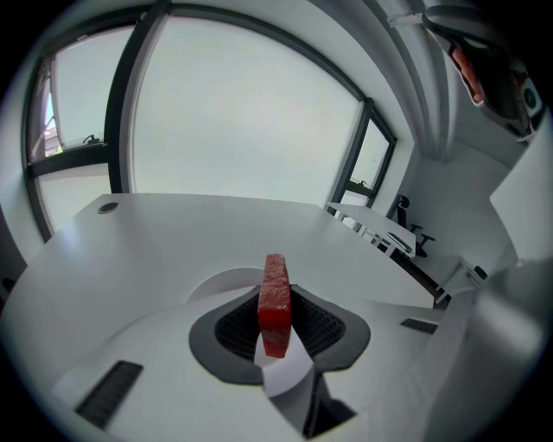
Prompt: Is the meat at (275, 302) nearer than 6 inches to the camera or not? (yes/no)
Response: Yes

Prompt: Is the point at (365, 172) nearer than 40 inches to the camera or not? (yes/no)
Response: No

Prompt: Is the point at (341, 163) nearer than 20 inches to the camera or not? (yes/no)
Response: No

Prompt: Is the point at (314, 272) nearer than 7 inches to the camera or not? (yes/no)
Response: No

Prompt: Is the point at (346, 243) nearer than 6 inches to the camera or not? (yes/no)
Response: No

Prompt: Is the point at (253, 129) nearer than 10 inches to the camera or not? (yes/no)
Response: No

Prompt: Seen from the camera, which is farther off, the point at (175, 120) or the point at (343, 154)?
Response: The point at (343, 154), it's more distant.

